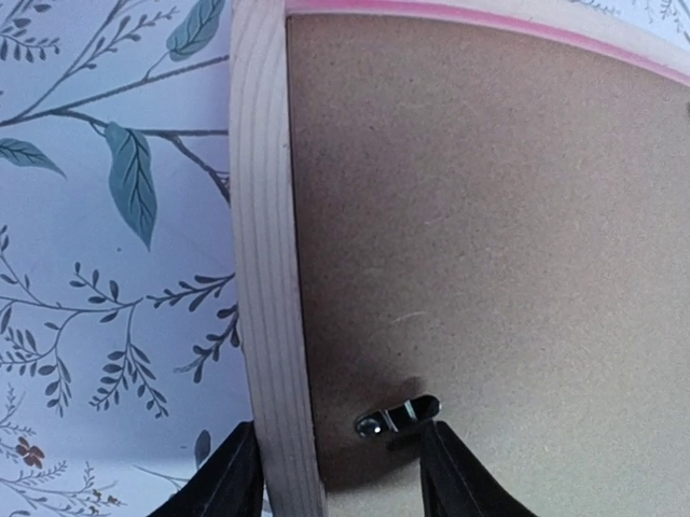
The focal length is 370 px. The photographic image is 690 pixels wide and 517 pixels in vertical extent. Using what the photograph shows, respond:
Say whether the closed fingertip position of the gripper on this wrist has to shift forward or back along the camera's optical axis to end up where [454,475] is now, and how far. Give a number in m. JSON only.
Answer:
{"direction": "back", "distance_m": 0.026}

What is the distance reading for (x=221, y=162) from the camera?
97 millimetres

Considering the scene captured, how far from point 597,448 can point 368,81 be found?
16.8 centimetres

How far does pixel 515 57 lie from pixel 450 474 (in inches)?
4.99

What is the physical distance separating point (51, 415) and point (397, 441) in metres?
0.12

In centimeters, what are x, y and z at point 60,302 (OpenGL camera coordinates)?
(-8.9, -1.5, -9.3)

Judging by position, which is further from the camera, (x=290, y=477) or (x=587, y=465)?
(x=587, y=465)

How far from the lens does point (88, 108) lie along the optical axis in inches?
3.61

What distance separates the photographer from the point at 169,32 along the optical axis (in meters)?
0.09

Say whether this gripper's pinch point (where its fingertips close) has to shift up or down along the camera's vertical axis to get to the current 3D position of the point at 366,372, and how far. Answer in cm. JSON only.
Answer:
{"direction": "up", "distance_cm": 1.8}

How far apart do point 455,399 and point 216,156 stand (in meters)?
0.10

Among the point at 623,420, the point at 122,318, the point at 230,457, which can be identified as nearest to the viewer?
the point at 230,457

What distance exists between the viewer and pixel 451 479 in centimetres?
6.9

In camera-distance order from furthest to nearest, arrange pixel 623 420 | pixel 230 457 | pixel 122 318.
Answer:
pixel 623 420 → pixel 122 318 → pixel 230 457

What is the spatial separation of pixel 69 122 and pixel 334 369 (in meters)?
0.11

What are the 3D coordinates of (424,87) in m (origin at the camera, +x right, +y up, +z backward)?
(0.025, 0.050, -0.101)

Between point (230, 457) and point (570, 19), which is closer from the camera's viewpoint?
point (230, 457)

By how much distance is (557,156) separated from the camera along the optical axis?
0.11m

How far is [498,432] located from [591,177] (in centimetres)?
9.5

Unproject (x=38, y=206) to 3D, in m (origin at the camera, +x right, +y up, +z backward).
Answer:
(-0.098, 0.015, -0.091)

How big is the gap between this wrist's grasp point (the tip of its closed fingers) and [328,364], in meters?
0.02

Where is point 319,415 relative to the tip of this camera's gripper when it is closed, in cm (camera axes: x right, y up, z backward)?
(-0.7, 0.5, -0.5)

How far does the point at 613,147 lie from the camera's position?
11.0cm

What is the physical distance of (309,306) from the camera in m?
0.10

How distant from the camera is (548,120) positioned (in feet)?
0.35

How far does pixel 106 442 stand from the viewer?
9.5 centimetres

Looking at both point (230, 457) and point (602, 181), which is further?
point (602, 181)
